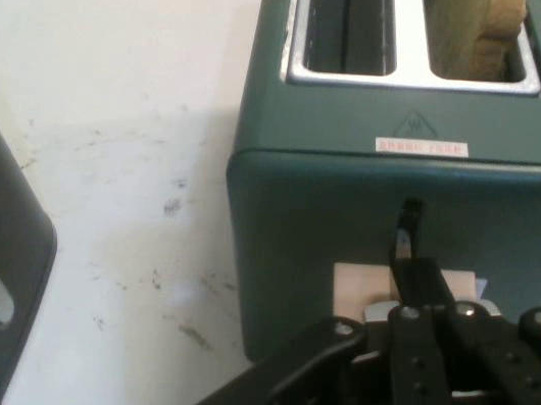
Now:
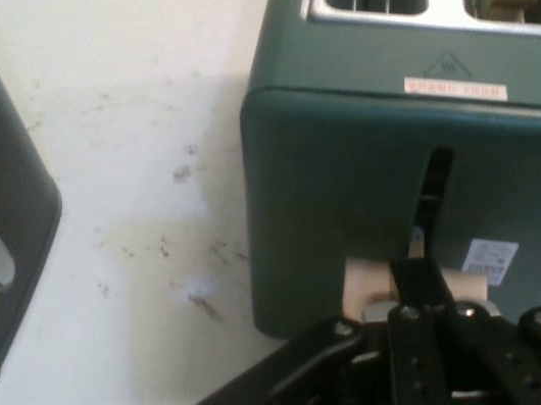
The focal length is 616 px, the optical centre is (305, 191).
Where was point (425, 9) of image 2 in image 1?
[393, 70]
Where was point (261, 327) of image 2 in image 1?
[250, 356]
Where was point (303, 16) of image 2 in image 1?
[282, 79]
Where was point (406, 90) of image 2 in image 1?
[377, 149]
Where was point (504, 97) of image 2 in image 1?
[465, 154]
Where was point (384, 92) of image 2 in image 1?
[357, 151]
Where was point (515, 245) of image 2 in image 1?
[483, 280]
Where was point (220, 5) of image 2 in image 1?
[207, 39]
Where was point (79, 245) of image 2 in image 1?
[74, 280]
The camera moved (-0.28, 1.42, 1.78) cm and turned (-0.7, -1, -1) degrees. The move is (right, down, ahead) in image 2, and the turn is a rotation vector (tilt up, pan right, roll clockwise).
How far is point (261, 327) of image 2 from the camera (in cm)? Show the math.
Same point in image 1: (250, 356)
Lens distortion: small
Without the rotation = (250, 356) rotated by (0.7, 1, 1) degrees = (258, 347)
Shift in y = 347 - 327 = 20 px
Pixels from centre = 347 - 191 = 156 px
Depth = (focal length * move down - pixels from centre * move ahead) / shift = (616 * 1.42 - 156 * 1.78) / 20 = (874.72 - 277.68) / 20 = 597.04 / 20 = 29.9 cm
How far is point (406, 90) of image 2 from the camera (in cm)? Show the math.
Same point in image 1: (377, 149)
Lens distortion: small
Without the rotation = (377, 149) rotated by (0.7, 1, 1) degrees = (389, 143)
Shift in y = 143 - 90 = 53 px
Pixels from centre = 143 - 191 = -48 px
Depth = (focal length * move down - pixels from centre * move ahead) / shift = (616 * 1.42 - (-48) * 1.78) / 53 = (874.72 - (-85.44)) / 53 = 960.16 / 53 = 18.1 cm
